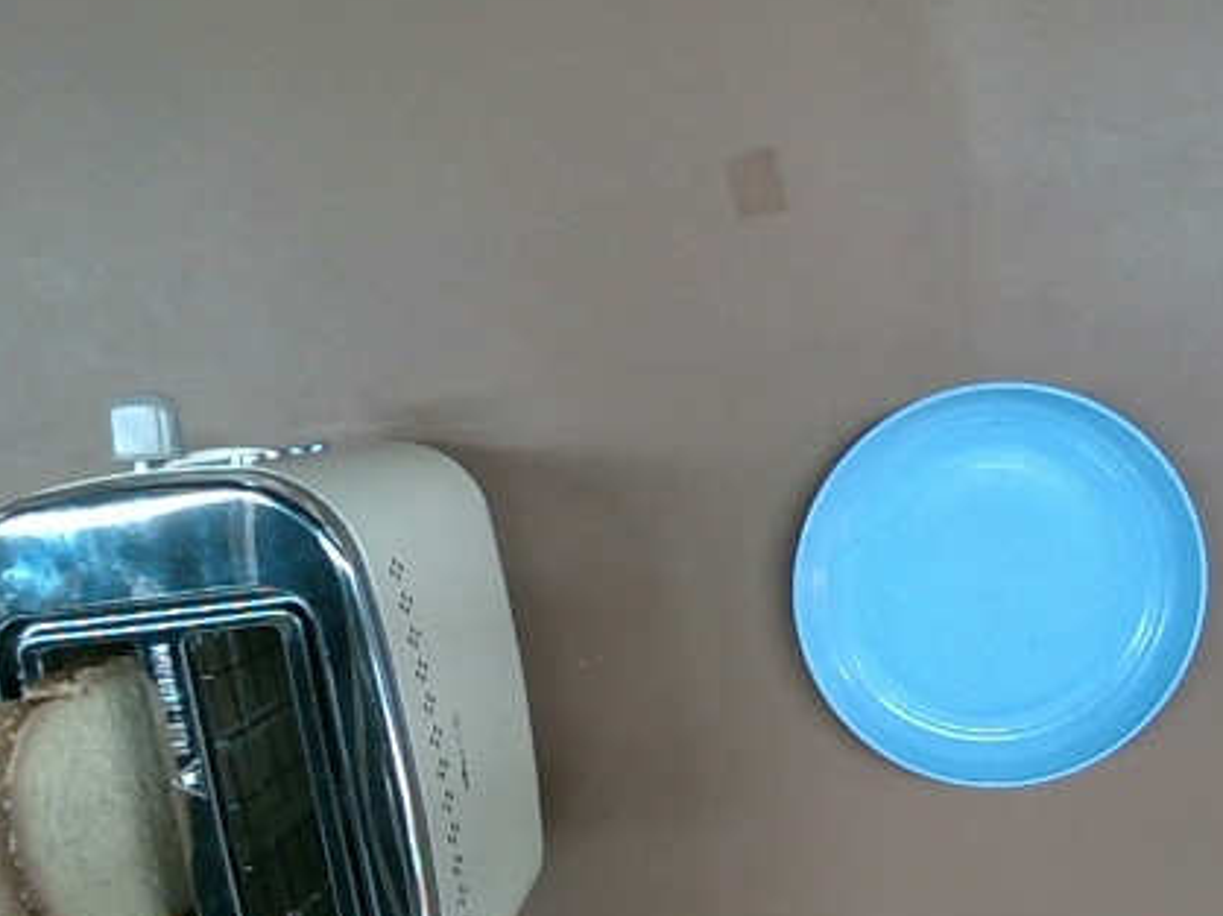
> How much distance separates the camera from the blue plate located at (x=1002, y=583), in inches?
about 22.1 inches
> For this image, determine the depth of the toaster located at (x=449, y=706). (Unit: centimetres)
about 44.8 centimetres
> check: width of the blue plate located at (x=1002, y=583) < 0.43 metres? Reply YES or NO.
YES
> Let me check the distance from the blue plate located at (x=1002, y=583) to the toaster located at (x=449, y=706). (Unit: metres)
about 0.270 metres
